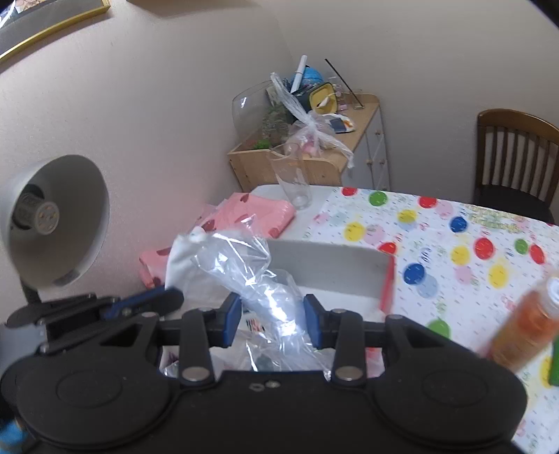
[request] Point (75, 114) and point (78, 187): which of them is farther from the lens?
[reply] point (75, 114)
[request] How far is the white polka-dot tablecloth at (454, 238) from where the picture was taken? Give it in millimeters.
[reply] 402mm
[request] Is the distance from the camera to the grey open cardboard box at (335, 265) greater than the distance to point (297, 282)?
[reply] no
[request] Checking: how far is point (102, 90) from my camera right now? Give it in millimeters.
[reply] 428mm
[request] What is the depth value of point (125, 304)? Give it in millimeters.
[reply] 154mm
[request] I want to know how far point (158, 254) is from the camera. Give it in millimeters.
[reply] 610mm
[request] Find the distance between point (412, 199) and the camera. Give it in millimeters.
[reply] 512mm
